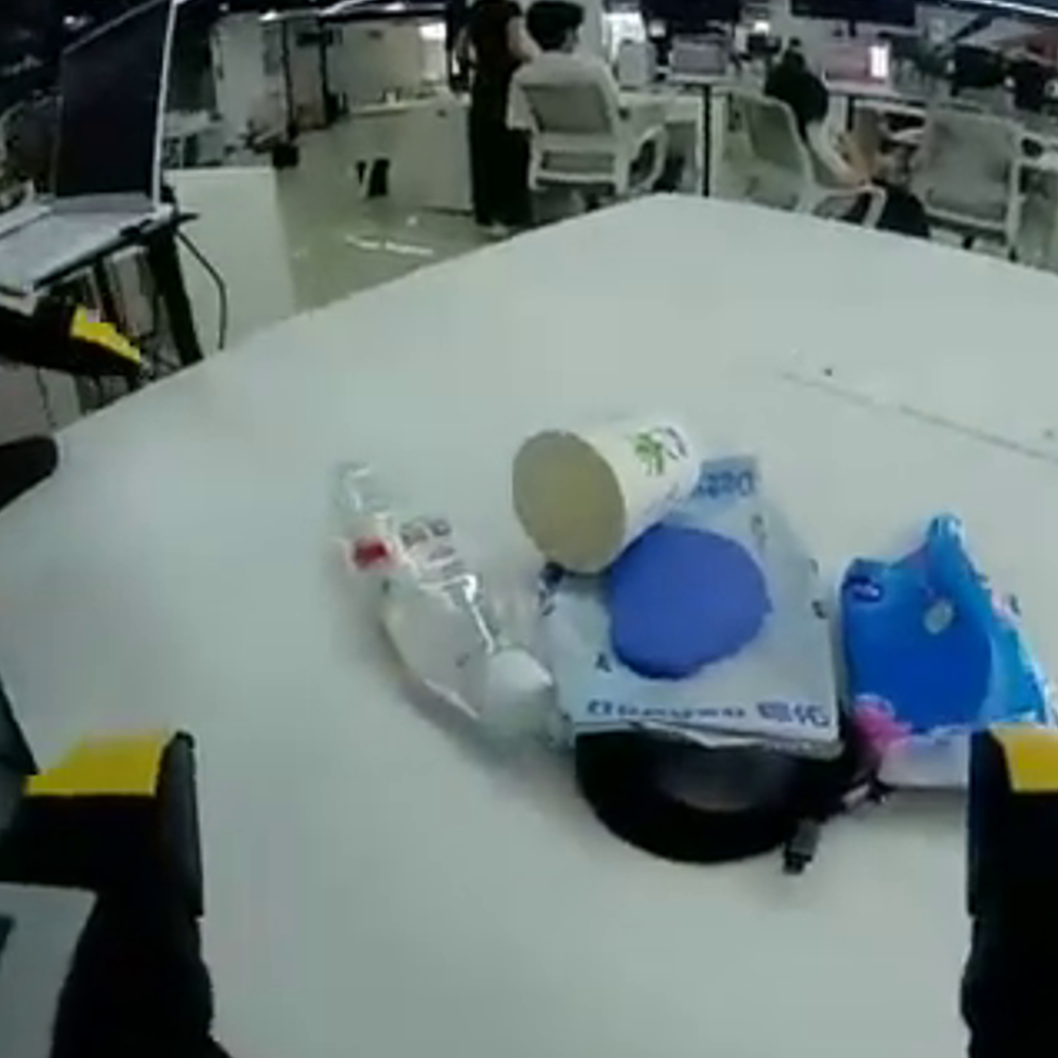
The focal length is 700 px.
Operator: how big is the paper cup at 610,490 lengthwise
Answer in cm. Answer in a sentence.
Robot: Judging from the image, the paper cup at 610,490 is about 8.6 centimeters long.
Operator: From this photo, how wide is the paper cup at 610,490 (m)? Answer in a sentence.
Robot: A gripper closing on the paper cup at 610,490 needs an opening of about 0.061 meters.
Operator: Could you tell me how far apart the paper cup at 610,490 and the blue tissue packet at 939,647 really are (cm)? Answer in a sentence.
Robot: Going straight from the paper cup at 610,490 to the blue tissue packet at 939,647 covers 16.6 centimeters.
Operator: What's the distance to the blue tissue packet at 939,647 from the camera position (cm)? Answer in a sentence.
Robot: The blue tissue packet at 939,647 is at a depth of 27.1 centimeters.
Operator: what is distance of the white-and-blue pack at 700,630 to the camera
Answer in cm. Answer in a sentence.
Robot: From where the picture was taken, the white-and-blue pack at 700,630 is about 29.2 centimeters away.
